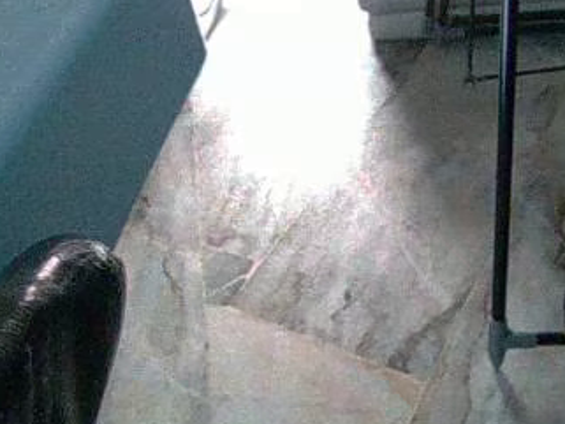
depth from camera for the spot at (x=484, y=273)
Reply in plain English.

I'd estimate 1002 millimetres.

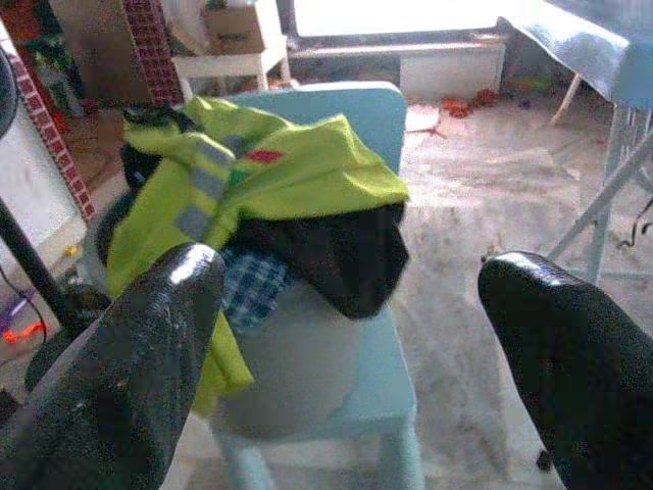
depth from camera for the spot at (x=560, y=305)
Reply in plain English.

I'd estimate 73 millimetres.

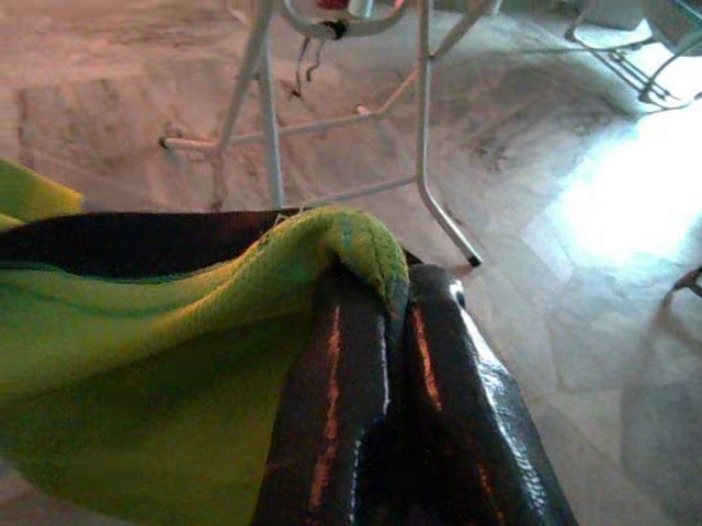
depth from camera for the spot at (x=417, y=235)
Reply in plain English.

I'd estimate 1036 millimetres.

